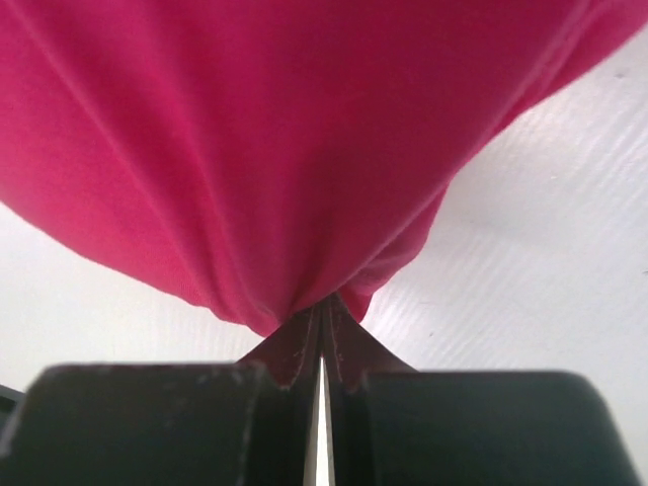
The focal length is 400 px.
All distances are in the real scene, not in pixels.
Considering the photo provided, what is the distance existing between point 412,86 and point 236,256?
71mm

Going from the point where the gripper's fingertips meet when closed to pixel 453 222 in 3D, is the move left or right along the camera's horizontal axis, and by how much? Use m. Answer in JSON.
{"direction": "right", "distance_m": 0.048}

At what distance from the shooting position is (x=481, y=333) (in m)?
0.170

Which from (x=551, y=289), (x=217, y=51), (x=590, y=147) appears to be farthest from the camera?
(x=551, y=289)

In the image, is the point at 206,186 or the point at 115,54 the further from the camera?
the point at 206,186

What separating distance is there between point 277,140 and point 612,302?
138 millimetres

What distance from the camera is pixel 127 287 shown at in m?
0.202

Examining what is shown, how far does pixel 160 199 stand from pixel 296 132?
0.156ft

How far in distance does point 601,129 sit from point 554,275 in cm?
5.5

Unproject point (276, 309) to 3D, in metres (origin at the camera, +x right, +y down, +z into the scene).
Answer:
(-0.015, 0.019, 0.126)

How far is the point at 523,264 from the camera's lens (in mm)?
148

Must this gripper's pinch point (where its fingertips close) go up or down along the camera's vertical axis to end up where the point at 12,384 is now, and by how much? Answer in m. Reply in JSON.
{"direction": "down", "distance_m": 0.082}

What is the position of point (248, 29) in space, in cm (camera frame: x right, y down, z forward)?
(-1.8, -5.3, 9.4)

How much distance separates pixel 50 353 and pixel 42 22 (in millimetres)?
229

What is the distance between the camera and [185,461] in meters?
0.029

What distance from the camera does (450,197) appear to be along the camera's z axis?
0.140 metres

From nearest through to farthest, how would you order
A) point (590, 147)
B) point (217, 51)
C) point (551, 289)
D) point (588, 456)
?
point (588, 456), point (217, 51), point (590, 147), point (551, 289)

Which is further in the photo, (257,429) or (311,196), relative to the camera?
(311,196)

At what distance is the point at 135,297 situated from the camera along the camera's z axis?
0.205 meters

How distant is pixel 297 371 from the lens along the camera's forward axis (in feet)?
0.238

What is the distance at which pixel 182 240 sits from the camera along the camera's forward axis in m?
0.126

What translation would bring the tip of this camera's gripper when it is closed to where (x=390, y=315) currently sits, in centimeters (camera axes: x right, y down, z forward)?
(3.0, 1.2, 2.6)

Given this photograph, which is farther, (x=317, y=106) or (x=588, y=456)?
(x=317, y=106)

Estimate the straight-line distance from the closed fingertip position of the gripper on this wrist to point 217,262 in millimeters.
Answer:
41

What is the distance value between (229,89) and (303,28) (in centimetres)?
2.5

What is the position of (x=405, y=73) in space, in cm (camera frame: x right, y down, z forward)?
(1.9, -4.2, 9.4)

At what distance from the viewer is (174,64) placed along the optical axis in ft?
0.333
